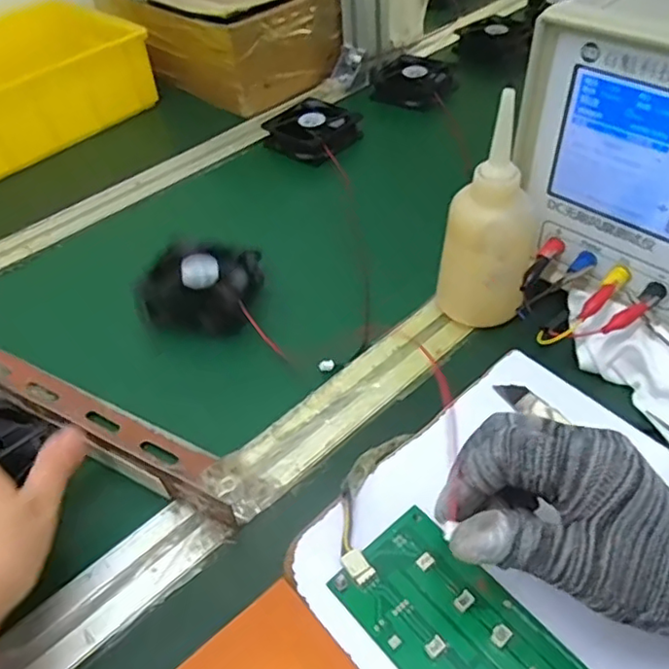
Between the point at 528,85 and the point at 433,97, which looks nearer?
the point at 528,85

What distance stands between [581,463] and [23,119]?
2.089ft

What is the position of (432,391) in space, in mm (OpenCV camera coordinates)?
(66, 38, 412)

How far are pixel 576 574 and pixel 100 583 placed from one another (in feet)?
0.823

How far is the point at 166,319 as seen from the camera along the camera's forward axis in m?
0.461

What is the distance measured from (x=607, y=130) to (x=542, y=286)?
125mm

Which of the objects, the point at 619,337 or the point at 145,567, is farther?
the point at 619,337

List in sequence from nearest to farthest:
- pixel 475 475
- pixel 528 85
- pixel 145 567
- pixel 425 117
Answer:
1. pixel 475 475
2. pixel 145 567
3. pixel 528 85
4. pixel 425 117

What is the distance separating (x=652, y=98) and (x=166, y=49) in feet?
1.880

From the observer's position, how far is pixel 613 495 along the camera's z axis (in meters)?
0.249

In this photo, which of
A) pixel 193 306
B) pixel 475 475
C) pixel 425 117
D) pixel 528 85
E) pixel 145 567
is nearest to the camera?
pixel 475 475

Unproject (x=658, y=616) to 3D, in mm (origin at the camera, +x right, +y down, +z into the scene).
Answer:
(129, 112, 245)

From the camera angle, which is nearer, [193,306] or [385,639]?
[385,639]

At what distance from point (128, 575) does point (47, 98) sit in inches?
20.64

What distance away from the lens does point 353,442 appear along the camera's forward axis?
1.289ft

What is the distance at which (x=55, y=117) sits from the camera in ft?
2.167

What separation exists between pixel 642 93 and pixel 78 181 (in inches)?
23.73

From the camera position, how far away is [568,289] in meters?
0.448

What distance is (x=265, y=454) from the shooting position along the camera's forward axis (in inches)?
15.33

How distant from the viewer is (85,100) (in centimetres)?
67.7

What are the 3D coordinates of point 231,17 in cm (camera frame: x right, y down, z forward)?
(-10.5, -32.5, 63.1)

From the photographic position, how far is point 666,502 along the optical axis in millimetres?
252

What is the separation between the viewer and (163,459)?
39.3 cm
